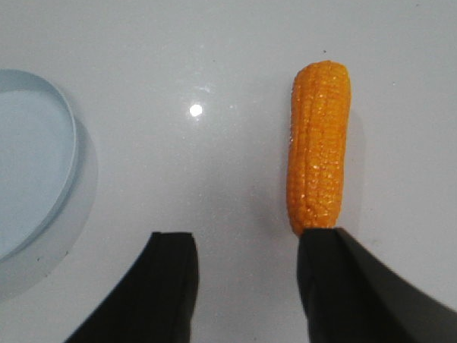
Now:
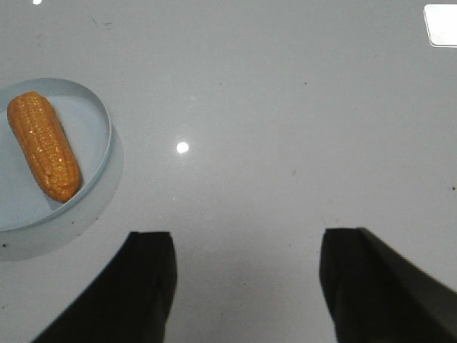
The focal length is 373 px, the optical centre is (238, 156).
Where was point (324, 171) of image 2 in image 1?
[357, 176]
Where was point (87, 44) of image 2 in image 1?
[48, 20]
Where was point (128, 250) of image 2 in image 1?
on the gripper
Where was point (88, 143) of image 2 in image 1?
[53, 152]
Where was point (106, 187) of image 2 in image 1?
[78, 210]
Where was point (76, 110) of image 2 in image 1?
[37, 108]
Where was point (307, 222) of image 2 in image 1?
hidden
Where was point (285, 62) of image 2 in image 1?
[298, 26]
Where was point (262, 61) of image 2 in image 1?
[268, 26]
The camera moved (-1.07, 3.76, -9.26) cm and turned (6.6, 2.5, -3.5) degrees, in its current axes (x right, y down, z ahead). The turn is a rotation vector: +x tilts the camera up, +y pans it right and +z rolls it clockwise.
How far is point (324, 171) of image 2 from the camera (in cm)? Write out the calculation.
In image 1: (357, 176)
Lens distortion: small
Corrected for the turn = (357, 176) rotated by (-6.6, -2.5, 3.5) degrees = (338, 226)
Disparity in y = 226 - 171 = 55 px
Pixels from centre = 226 - 156 = 70 px
Depth = (focal length × move down - pixels from centre × move ahead) / disparity = (373 × 3.76 - 70 × (-9.26)) / 55 = (1402.48 - (-648.2)) / 55 = 2050.68 / 55 = 37.3 cm
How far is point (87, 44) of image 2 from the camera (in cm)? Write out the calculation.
In image 1: (48, 20)
Lens distortion: small
Corrected for the turn = (48, 20) rotated by (-6.6, -2.5, 3.5) degrees = (42, 53)
Disparity in x = 42 - 87 = -45 px
Pixels from centre = 42 - 238 = -196 px
Depth = (focal length × move right - pixels from centre × move ahead) / disparity = (373 × (-1.07) - (-196) × (-9.26)) / (-45) = (-399.11 - 1814.96) / (-45) = -2214.07 / (-45) = 49.2 cm
